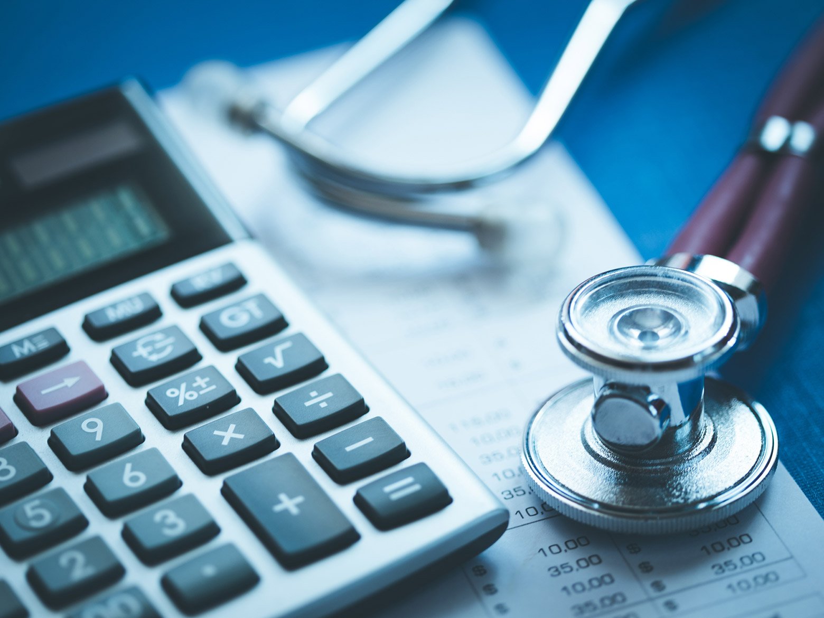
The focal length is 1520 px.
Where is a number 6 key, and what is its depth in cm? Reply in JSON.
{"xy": [132, 482], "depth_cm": 25.9}
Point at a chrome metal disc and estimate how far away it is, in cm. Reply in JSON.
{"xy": [653, 476], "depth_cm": 26.0}
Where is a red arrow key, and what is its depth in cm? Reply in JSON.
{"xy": [59, 393], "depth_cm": 27.8}
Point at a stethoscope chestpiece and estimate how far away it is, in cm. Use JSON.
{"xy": [648, 409], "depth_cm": 25.0}
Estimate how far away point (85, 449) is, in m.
0.265
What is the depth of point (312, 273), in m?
0.344
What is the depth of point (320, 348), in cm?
28.8
